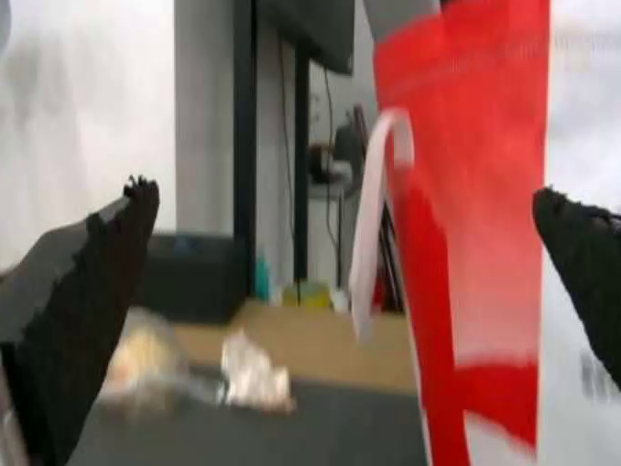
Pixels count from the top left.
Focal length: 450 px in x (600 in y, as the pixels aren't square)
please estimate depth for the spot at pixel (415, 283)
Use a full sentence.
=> The camera is separated from the spot at pixel (415, 283) by 263 mm.
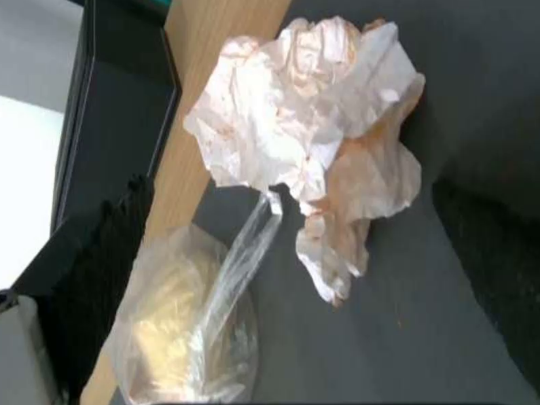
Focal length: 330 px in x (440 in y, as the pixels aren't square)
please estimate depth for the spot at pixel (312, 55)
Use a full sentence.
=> The camera is separated from the spot at pixel (312, 55) by 157 mm.
